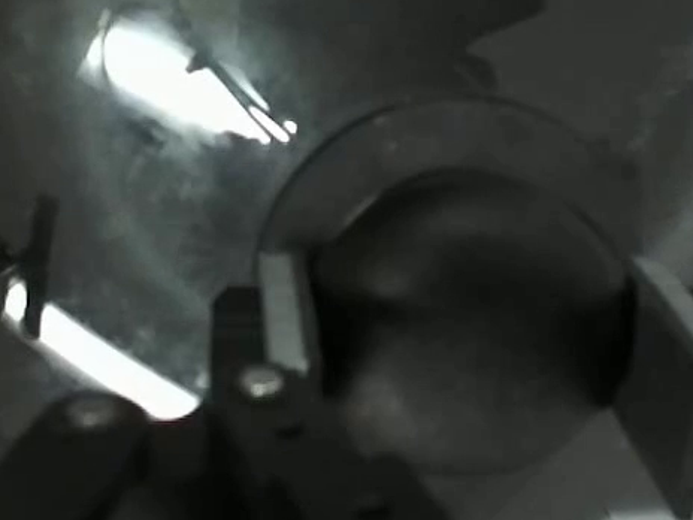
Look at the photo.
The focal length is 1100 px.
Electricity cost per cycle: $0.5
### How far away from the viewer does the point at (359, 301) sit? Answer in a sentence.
The distance from the camera to the point at (359, 301) is 159 mm.

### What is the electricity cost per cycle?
The electricity cost is $0.5 per cycle.

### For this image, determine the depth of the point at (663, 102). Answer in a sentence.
The point at (663, 102) has a depth from the camera of 219 mm.

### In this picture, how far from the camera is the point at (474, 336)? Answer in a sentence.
The estimated depth of the point at (474, 336) from the camera is 158 mm.

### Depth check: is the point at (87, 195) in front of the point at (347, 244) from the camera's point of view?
No.

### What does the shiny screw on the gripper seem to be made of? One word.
Metal

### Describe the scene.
A dark gripper with pale pads on its jaws reaches in from the bottom and right, around a dark, rounded object. Behind it is a dark, glossy surface with bright, glaring reflections on the left. The image is dim, blurry and nearly colourless.

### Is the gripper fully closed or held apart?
Held apart

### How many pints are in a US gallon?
8 pints

